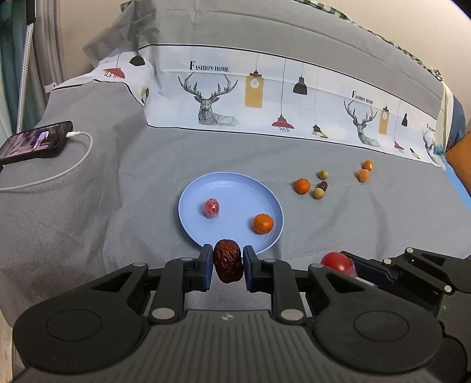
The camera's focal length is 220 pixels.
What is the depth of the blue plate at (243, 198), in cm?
41.1
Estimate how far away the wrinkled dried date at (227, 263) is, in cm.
14.3
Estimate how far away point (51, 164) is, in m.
0.23
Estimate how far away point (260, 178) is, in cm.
50.0
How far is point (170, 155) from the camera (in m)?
0.50
